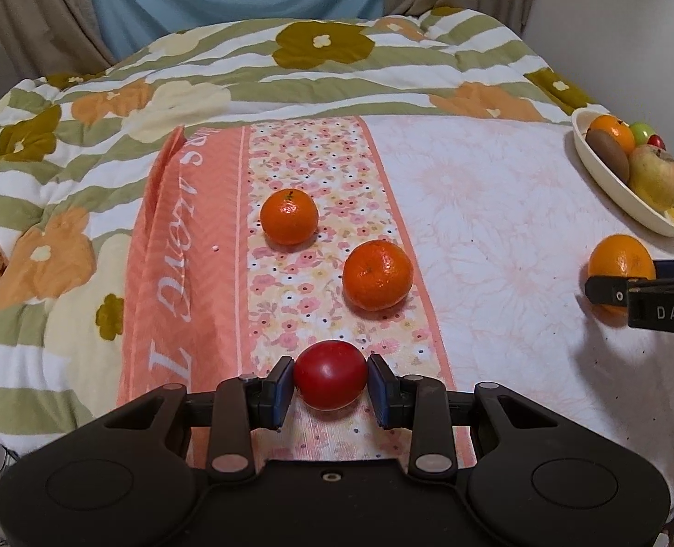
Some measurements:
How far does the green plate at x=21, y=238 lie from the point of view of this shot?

no green plate in view

Can you estimate how far the surface at x=547, y=451 is from the surface at x=268, y=150?

28.6 centimetres

depth of the surface at x=271, y=480

5.7 centimetres

Does the red fruit at x=330, y=374 fall at a range of less than 7 centimetres from the camera? Reply YES or NO.

NO

